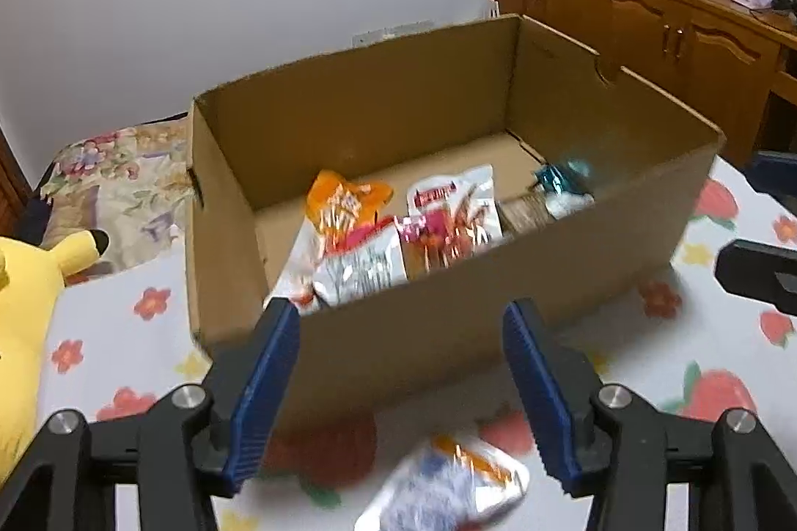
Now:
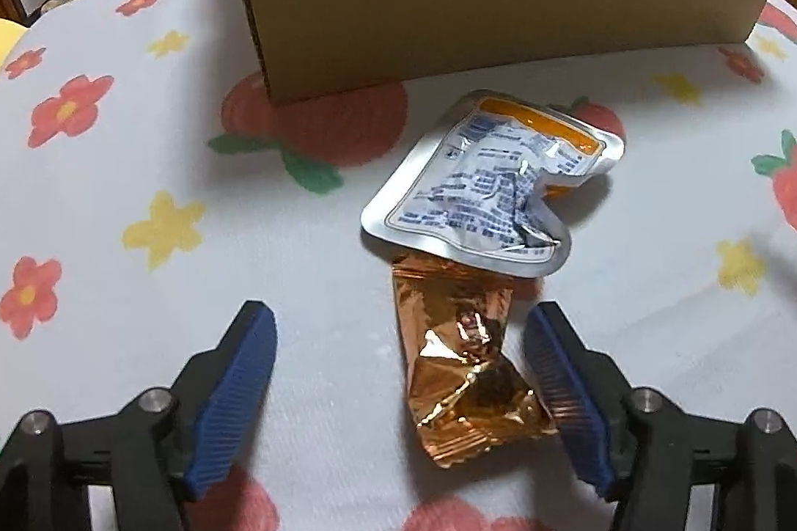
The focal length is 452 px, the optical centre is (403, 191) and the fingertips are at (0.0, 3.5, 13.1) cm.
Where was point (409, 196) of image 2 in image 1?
[383, 518]
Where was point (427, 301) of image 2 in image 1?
out of view
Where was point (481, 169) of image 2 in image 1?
[425, 508]
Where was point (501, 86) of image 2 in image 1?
[445, 408]
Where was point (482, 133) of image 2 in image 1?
[431, 472]
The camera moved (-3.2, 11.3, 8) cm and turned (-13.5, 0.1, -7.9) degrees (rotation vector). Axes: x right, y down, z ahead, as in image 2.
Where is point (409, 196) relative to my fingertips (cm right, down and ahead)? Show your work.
Same point in image 1: (383, 518)
Lens distortion: too large to triangulate
Estimated depth ≈ 14.0 cm
Right of the camera = (x - centre x) · depth / focal length = (409 - 403) · 14.0 / 452 = 0.2 cm
Down from the camera = (y - centre y) · depth / focal length = (196 - 191) · 14.0 / 452 = 0.2 cm
Offset = (right, down, depth) - fingertips = (0.2, 0.2, 14.0) - (0.0, 3.5, 13.1) = (0.2, -3.3, 0.9) cm
If I closed now, would that point be between the fingertips? no
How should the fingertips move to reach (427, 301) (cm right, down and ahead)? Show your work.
Same point in image 1: out of view, so can't triangulate
Estimated depth ≈ 11.7 cm
Right of the camera = (x - centre x) · depth / focal length = (427 - 403) · 11.7 / 452 = 0.6 cm
Down from the camera = (y - centre y) · depth / focal length = (301 - 191) · 11.7 / 452 = 2.8 cm
Offset = (right, down, depth) - fingertips = (0.6, 2.8, 11.7) - (0.0, 3.5, 13.1) = (0.6, -0.7, -1.4) cm
If I closed now, would that point be between the fingertips? yes
